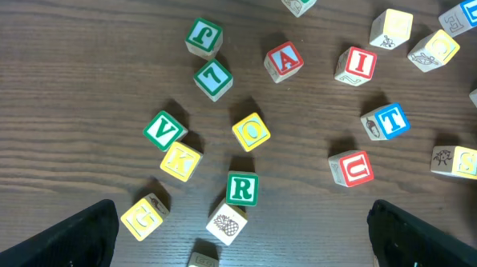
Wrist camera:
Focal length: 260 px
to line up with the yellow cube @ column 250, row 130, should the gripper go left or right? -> right
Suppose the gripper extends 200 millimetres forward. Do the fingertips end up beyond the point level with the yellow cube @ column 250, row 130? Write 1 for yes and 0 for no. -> 1
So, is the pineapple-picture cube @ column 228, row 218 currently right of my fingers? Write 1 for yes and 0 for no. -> 0
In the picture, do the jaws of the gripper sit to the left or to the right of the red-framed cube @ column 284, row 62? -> left
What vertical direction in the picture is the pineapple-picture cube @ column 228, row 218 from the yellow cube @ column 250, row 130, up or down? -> down
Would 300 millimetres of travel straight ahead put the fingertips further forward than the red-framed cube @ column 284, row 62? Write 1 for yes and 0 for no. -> 1
